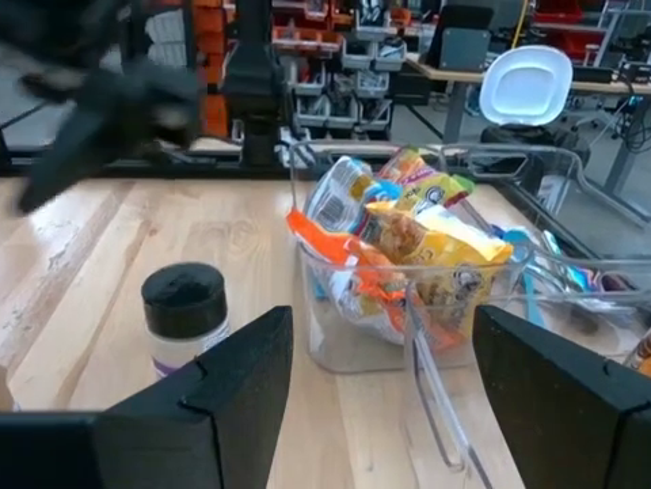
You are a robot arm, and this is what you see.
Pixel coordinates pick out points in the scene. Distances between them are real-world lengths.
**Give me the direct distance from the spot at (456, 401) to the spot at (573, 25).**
512.3 cm or so.

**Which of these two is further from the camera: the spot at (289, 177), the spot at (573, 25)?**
The spot at (573, 25), by depth.

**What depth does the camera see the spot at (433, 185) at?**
That's 44.3 cm.

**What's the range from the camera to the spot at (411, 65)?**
About 227.4 cm from the camera.

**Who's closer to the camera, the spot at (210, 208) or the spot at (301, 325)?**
The spot at (301, 325).

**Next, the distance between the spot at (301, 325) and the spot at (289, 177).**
Close to 32.8 cm.

